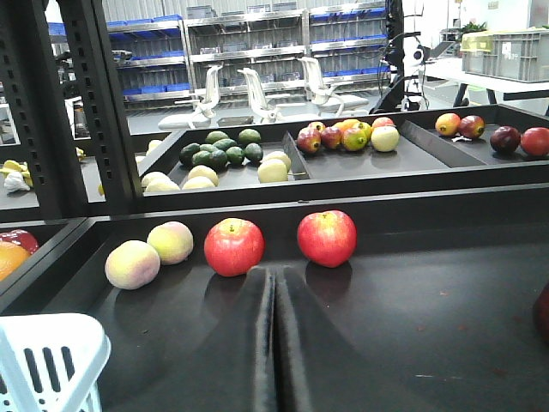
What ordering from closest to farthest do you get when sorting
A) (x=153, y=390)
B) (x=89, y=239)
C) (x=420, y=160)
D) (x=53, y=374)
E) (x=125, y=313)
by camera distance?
(x=153, y=390) < (x=53, y=374) < (x=125, y=313) < (x=89, y=239) < (x=420, y=160)

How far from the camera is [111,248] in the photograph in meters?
0.80

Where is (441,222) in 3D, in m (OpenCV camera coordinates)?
(0.320, 0.054, 0.803)

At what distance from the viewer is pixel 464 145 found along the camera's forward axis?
132.4cm

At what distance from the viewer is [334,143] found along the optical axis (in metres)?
1.39

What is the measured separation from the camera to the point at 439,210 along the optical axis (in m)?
0.79

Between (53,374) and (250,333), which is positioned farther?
(53,374)

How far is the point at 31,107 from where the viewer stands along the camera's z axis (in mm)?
778

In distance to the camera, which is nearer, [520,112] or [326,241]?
[326,241]

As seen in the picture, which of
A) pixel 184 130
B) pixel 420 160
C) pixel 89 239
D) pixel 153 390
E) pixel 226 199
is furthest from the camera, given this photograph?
pixel 184 130

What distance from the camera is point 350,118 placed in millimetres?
1538

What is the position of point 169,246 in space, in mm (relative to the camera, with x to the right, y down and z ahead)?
(-176, 91, 735)

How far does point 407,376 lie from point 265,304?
0.44 meters

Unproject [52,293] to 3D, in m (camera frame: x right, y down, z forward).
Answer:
(-0.329, 0.149, 0.647)

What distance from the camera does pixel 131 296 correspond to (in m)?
0.68

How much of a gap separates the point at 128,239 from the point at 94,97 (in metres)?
0.27

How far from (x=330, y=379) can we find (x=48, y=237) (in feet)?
2.89

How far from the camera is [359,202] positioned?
787 millimetres

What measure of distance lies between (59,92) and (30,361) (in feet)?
1.97

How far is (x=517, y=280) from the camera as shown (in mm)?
628

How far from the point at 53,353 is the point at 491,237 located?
0.70m

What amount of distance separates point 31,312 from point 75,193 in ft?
1.08

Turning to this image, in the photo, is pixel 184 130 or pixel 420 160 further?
pixel 184 130
